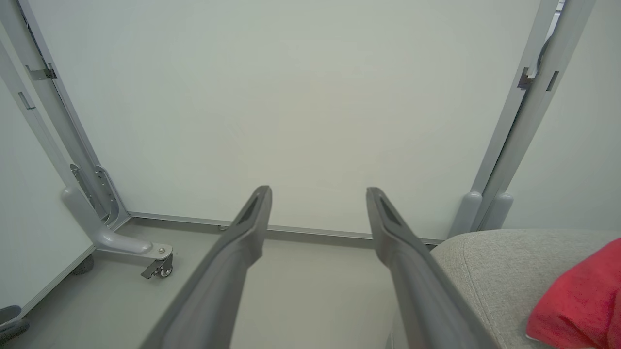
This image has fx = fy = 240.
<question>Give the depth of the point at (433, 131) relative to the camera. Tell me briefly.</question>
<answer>Roughly 48.5 centimetres.</answer>
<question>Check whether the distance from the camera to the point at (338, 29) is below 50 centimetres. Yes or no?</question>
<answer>yes</answer>
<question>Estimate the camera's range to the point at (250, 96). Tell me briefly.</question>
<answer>49.7 centimetres.</answer>
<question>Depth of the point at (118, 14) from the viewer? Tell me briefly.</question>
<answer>About 44.1 centimetres from the camera.</answer>
